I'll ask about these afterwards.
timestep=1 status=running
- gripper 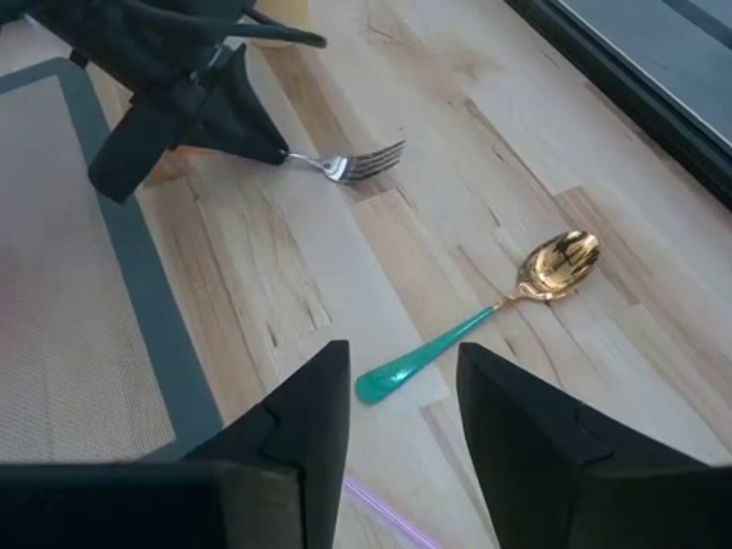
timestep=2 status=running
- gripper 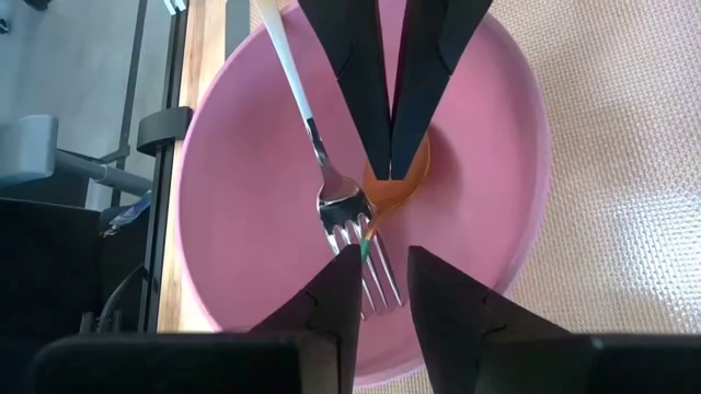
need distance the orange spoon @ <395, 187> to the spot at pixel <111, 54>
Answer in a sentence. The 3D distance between the orange spoon @ <395, 187> and the spot at pixel <111, 54> comes to 201.7 cm.
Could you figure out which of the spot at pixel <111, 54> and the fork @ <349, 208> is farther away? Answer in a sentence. Of the spot at pixel <111, 54> and the fork @ <349, 208>, the more distant from the viewpoint is the spot at pixel <111, 54>.
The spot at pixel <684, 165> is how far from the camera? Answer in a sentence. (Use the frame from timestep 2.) The depth of the spot at pixel <684, 165> is 12.7 cm.
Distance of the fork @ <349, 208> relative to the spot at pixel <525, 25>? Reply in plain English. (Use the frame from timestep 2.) Straight-line distance, the spot at pixel <525, 25> to the fork @ <349, 208>: 11.6 cm.
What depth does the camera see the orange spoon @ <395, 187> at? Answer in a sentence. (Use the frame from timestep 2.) Measured from the camera, the orange spoon @ <395, 187> is 16.4 cm away.
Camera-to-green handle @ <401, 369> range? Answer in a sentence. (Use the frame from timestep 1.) Along the camera's viewing axis, the green handle @ <401, 369> is 27.9 cm out.
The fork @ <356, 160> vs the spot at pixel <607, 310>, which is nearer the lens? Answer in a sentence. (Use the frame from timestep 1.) Between the fork @ <356, 160> and the spot at pixel <607, 310>, the one that comes first in depth is the spot at pixel <607, 310>.
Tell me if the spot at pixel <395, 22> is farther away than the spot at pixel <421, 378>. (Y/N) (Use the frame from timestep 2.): N
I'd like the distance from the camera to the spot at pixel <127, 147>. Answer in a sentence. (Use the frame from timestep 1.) The spot at pixel <127, 147> sits 27.3 cm from the camera.
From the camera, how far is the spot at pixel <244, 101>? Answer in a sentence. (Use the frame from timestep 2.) Seen from the camera, the spot at pixel <244, 101> lies at a depth of 16.2 cm.
